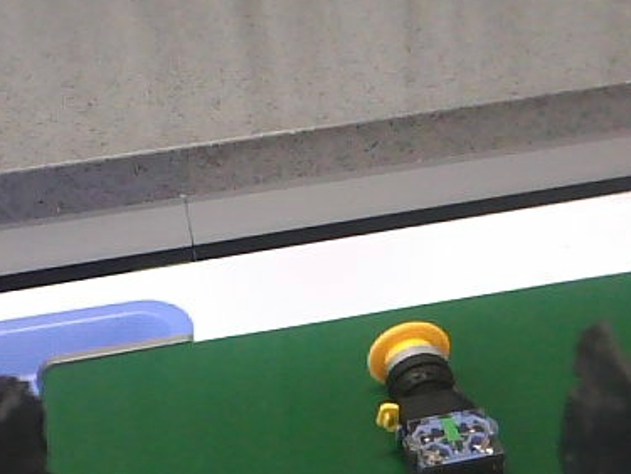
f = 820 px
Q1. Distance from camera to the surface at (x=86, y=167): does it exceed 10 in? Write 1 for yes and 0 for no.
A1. 1

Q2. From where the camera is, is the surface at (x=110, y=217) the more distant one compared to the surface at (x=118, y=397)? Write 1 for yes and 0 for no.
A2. 1

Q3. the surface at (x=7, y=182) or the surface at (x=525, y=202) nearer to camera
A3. The surface at (x=7, y=182)

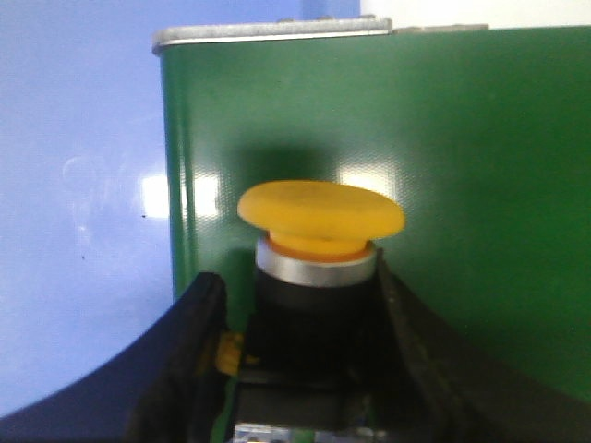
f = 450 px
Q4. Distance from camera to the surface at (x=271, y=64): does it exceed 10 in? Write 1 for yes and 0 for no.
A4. 0

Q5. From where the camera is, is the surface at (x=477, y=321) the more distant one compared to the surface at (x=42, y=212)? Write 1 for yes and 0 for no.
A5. 0

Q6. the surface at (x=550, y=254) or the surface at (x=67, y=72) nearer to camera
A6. The surface at (x=550, y=254)

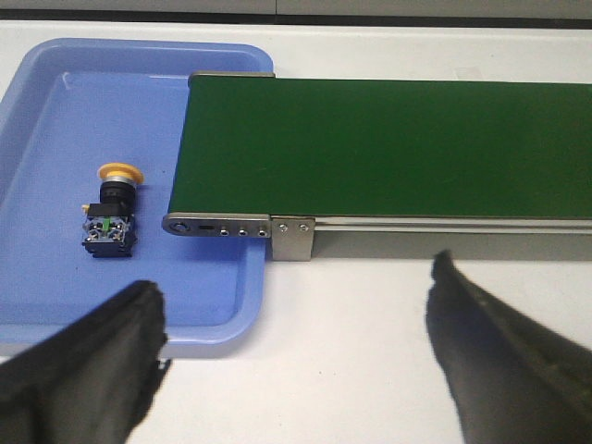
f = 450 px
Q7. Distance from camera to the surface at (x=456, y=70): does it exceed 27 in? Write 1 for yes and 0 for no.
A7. 0

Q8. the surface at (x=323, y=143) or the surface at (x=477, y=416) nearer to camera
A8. The surface at (x=477, y=416)

